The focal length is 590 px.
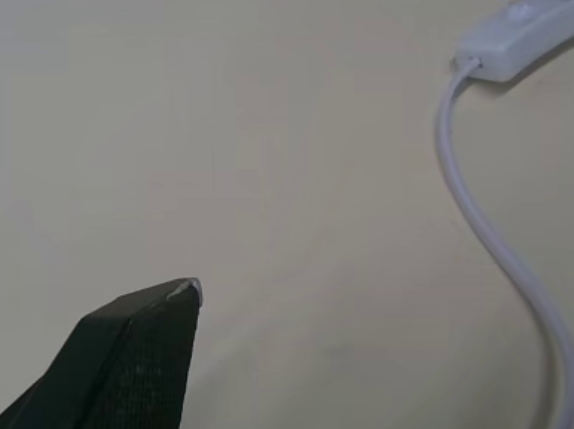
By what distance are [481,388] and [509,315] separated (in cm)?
2.4

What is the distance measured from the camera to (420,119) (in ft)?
0.688

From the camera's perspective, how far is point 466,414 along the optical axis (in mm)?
142

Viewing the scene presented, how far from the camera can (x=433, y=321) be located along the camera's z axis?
0.525 ft

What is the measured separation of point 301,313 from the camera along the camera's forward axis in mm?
164

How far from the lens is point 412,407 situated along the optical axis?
5.72 inches

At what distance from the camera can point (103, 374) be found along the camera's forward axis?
6.9cm

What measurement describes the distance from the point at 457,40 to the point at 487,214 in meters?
0.090

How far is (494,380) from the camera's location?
147 millimetres

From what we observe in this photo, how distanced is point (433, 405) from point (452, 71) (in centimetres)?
13.4

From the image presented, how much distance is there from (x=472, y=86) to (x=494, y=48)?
2.0cm

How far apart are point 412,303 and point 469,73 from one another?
0.096m

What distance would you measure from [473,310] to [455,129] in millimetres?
73

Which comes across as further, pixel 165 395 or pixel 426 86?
pixel 426 86

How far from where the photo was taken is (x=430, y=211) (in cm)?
18.4

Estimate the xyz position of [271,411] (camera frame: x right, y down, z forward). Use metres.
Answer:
(-0.004, 0.050, 0.146)

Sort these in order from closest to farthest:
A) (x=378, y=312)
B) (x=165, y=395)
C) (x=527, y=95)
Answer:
1. (x=165, y=395)
2. (x=378, y=312)
3. (x=527, y=95)

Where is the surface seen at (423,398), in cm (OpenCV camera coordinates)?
(3.5, 4.8, 14.7)

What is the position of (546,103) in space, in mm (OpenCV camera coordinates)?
(96, -42, 209)

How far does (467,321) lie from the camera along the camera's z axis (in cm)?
15.9

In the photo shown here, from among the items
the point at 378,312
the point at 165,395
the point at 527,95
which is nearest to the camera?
the point at 165,395
